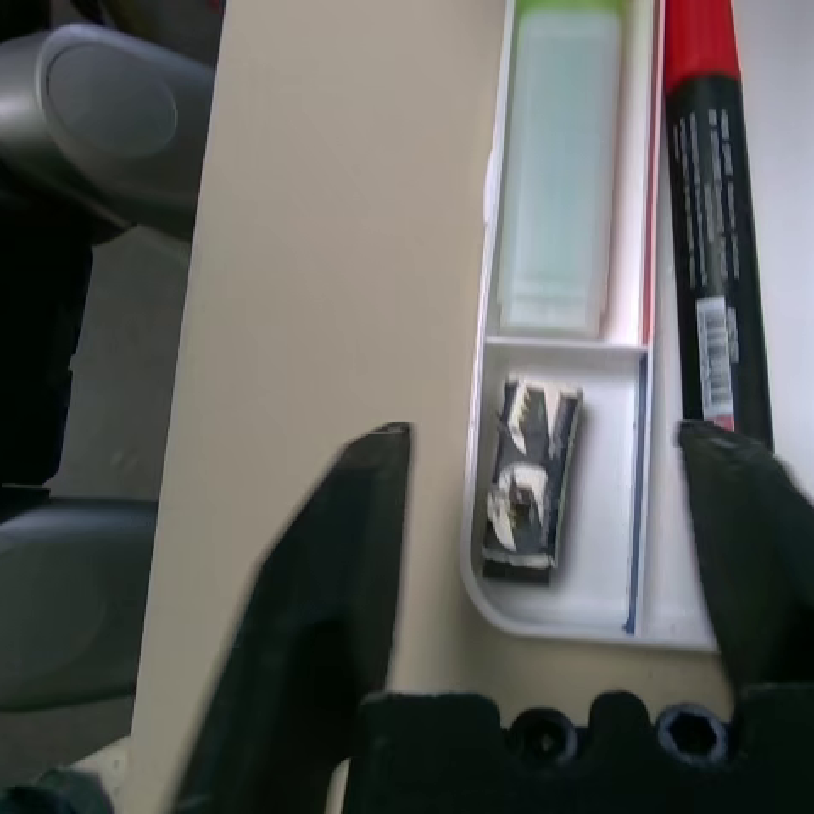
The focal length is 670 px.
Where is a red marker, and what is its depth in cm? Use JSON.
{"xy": [719, 314], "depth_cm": 14.3}
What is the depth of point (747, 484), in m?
0.098
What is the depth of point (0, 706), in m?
0.276
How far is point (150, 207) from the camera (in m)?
0.338
